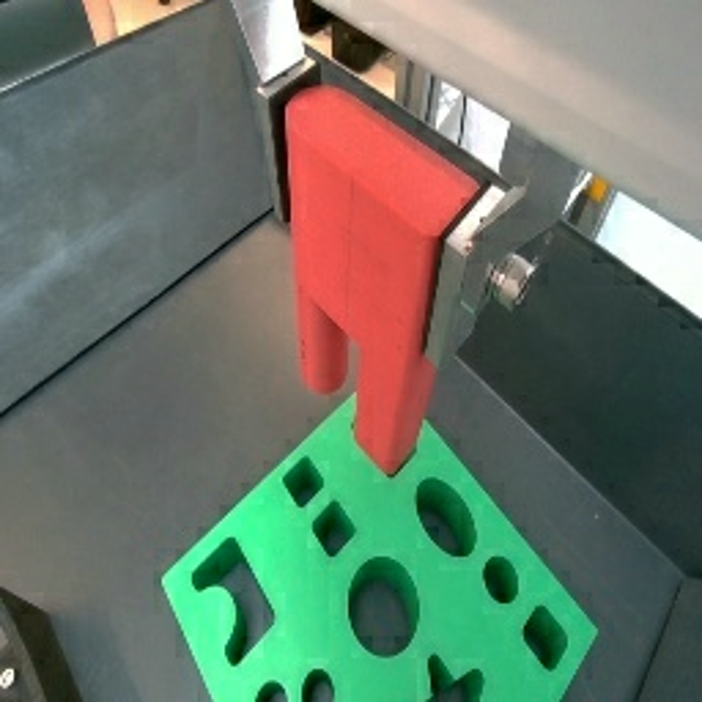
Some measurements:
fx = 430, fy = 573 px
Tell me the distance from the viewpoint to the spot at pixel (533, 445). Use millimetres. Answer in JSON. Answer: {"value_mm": 429}
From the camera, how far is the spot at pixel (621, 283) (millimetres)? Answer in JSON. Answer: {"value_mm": 322}
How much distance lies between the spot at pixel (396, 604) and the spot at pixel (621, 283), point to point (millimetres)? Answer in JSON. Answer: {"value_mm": 260}
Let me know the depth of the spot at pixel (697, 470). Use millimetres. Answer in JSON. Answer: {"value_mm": 337}
